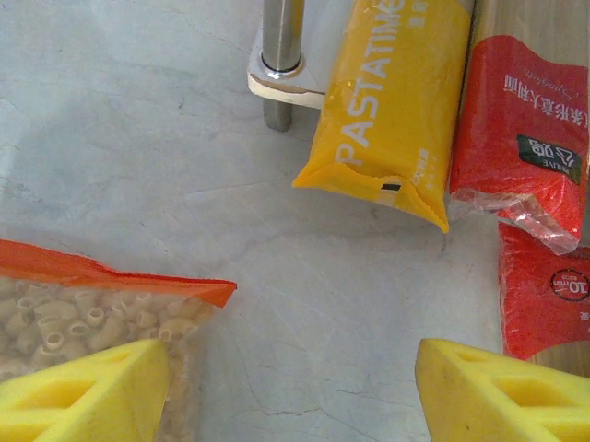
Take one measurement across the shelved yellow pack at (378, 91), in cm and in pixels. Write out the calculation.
Physical size ≈ 7.6 cm
Edge pixels: (330, 77), (456, 116)
Size in the image = sqrt((456 - 330)^2 + (116 - 77)^2) = 132 px
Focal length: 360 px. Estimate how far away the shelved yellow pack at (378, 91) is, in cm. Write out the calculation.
Depth = focal length * physical size / size in the image = 360 * 7.6 / 132 = 20.7 cm
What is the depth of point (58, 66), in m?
0.303
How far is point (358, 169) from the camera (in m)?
0.187
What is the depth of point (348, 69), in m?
0.209
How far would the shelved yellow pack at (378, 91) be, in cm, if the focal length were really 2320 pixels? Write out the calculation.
Depth = focal length * physical size / size in the image = 2320 * 7.6 / 132 = 133.6 cm
